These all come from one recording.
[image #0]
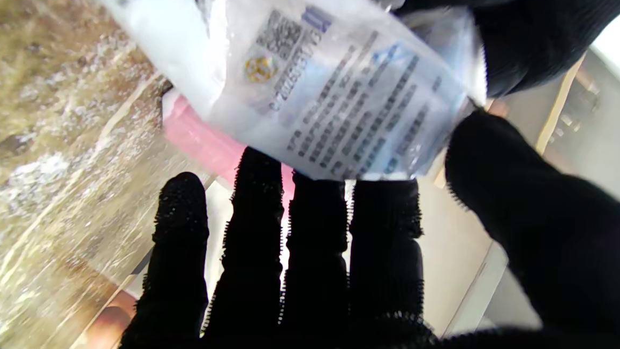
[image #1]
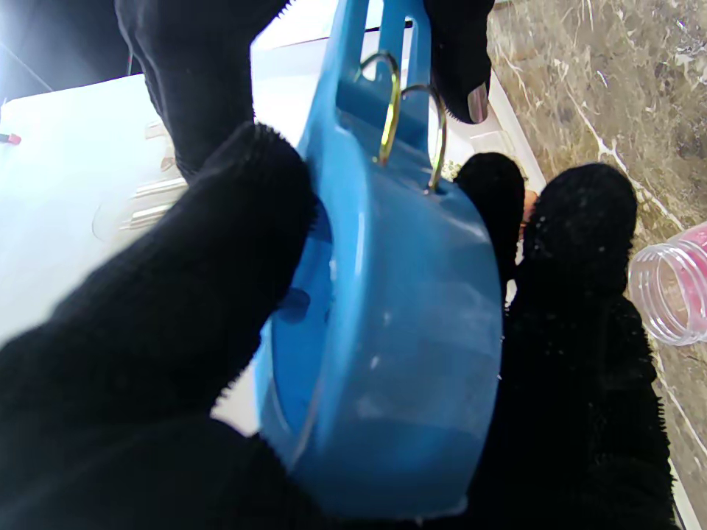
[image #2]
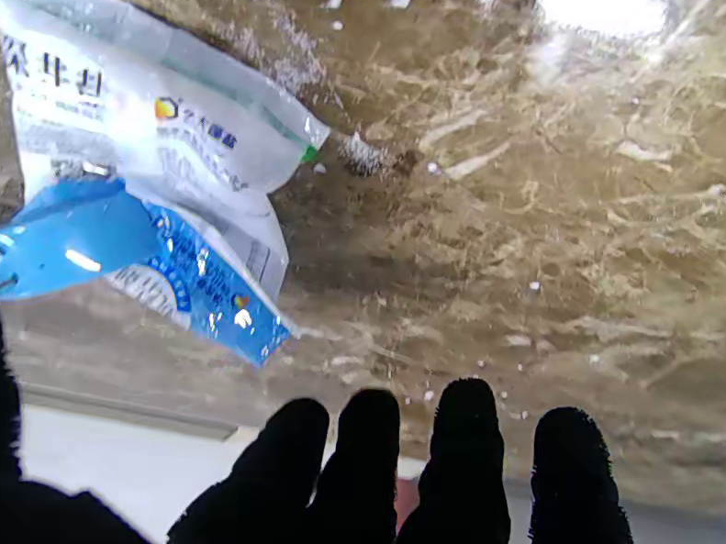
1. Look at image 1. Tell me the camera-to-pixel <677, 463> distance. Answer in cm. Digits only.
38.9
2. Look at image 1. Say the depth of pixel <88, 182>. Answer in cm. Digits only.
93.0
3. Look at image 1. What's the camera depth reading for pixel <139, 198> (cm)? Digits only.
86.8
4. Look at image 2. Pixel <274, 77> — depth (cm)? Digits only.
16.2
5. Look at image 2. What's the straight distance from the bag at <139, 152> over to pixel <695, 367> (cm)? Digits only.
29.9
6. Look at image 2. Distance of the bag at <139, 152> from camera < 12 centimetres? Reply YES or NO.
NO.
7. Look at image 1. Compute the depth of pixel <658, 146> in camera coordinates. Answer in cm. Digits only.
32.4
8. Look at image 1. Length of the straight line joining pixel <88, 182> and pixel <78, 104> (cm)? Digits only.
30.4
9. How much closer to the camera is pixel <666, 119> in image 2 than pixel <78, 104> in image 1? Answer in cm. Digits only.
92.7
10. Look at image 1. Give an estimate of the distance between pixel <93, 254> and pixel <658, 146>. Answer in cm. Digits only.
90.6
